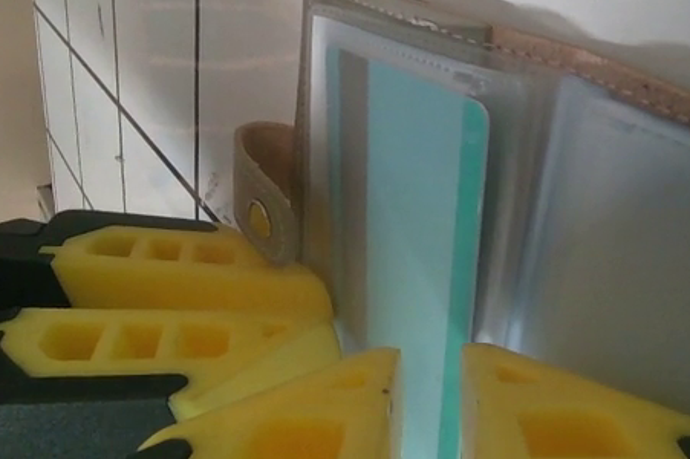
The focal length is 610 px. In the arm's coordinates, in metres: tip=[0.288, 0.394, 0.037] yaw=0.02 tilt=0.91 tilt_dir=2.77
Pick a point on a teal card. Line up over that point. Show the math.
Teal card: pixel (412, 224)
Spot straight below the gripper: (509, 341)
Gap right in the image ≈ -0.020 m
Gap up in the image ≈ 0.018 m
Image right, in the arm's axes = (cos(yaw), sin(yaw)) = (cos(0.02), sin(0.02)) = (1.000, 0.020)
Image up, in the arm's axes = (-sin(yaw), cos(yaw)) = (-0.020, 1.000)
Move = gap right * image right + gap up * image up = -0.020 * (1.000, 0.020) + 0.018 * (-0.020, 1.000) = (-0.020, 0.018) m
Goal = tip + move = (0.288, 0.394) + (-0.020, 0.018) = (0.268, 0.412) m
Length of the move = sqrt((-0.020)^2 + 0.018^2) = 0.027 m
Already lined up (within 0.02 m)? 0.027 >= 0.02, so no
